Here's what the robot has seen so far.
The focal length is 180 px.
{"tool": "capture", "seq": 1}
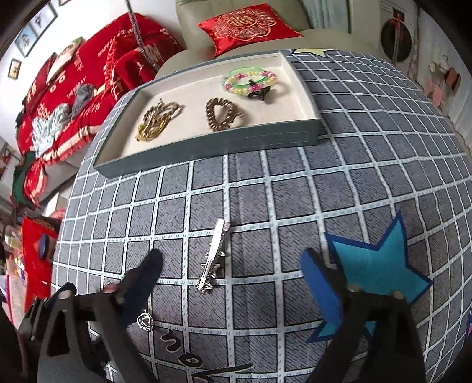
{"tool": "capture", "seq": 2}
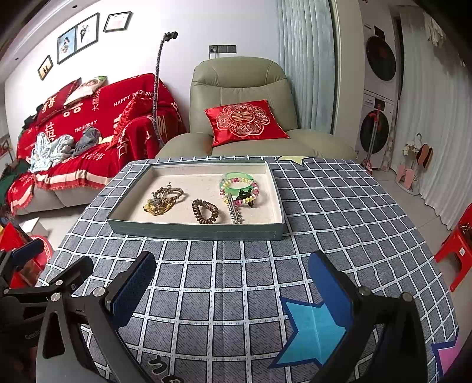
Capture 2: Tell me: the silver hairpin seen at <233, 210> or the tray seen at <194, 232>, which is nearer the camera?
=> tray
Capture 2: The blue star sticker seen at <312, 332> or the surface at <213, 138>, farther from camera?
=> surface at <213, 138>
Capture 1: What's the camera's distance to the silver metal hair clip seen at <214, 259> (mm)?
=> 138
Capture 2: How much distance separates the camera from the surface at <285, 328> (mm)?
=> 157
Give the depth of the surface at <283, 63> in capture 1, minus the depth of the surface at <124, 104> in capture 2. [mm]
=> -991
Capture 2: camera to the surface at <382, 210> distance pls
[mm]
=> 296
